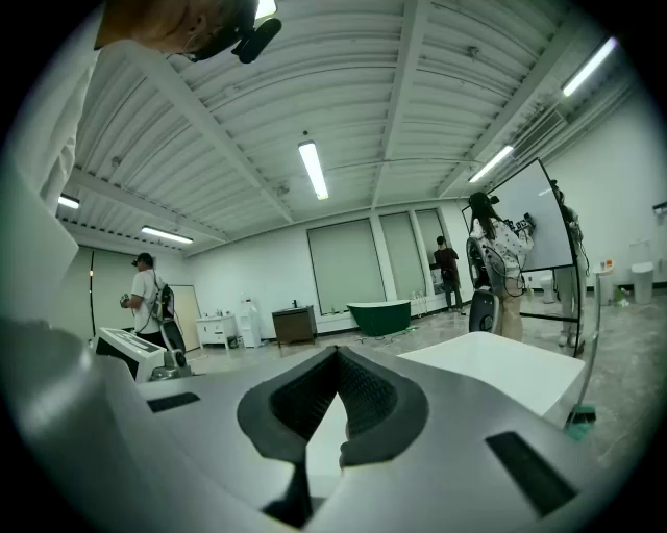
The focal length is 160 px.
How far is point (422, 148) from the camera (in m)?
2.545
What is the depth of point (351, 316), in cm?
405.5
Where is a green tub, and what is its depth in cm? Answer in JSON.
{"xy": [380, 316], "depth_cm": 319.5}
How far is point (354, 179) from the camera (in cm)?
337.4
